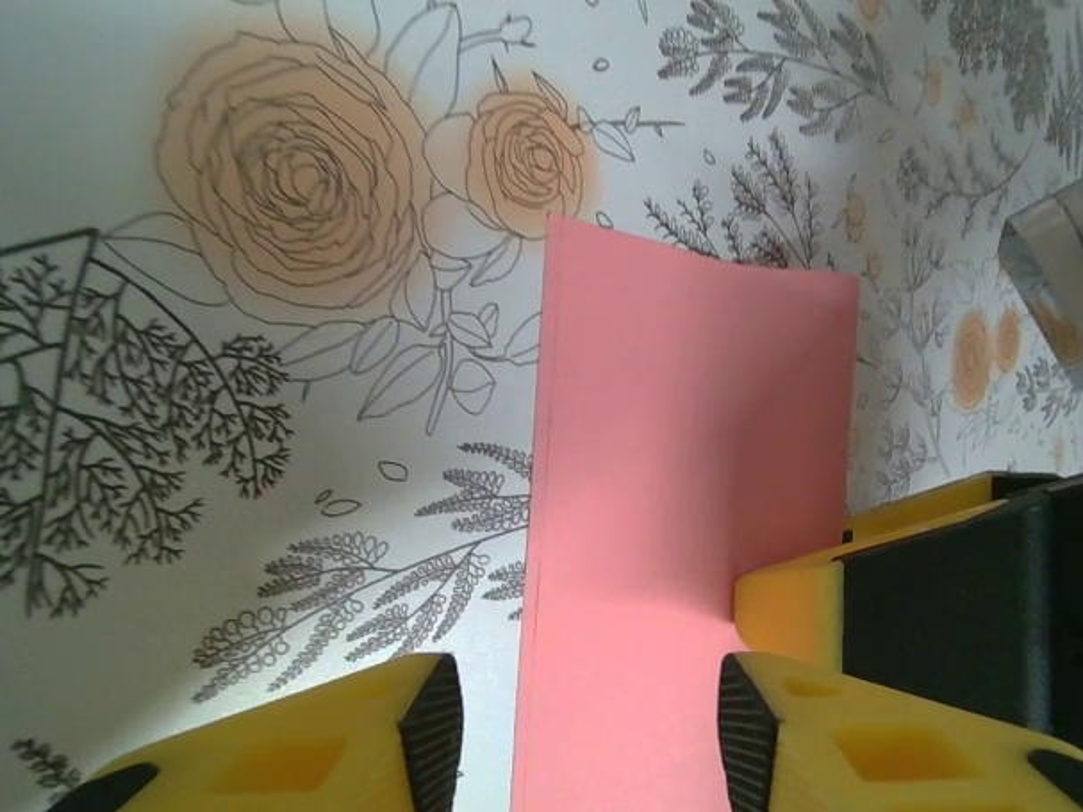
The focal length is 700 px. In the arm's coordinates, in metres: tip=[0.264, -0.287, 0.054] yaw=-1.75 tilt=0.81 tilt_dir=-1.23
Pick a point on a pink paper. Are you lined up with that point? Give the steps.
Pink paper: at (696, 375)
Spot straight below the gripper: (438, 611)
Gap right in the picture ≈ 0.067 m
Gap up in the picture ≈ 0.041 m
Picture right, in the arm's axes = (cos(yaw), sin(yaw)) = (cos(-1.75), sin(-1.75)) = (-0.178, -0.984)
Picture up, in the arm's axes = (-sin(yaw), cos(yaw)) = (0.984, -0.178)
Move = gap right * picture right + gap up * picture up = 0.067 * (-0.178, -0.984) + 0.041 * (0.984, -0.178) = (0.028, -0.073) m
New position = tip + move = (0.264, -0.287) + (0.028, -0.073) = (0.292, -0.360) m
Length of the move = sqrt(0.028^2 + (-0.073)^2) = 0.078 m
Lined up (within 0.02 m)? 0.078 >= 0.02, so no
